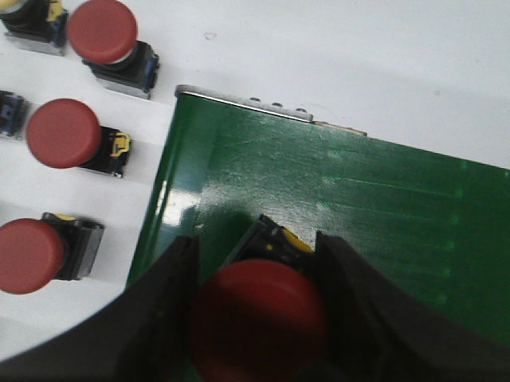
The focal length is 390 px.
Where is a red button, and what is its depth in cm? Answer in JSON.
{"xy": [30, 243], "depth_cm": 20.1}
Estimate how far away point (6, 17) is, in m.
0.237
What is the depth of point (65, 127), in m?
0.208
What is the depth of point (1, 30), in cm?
28.8
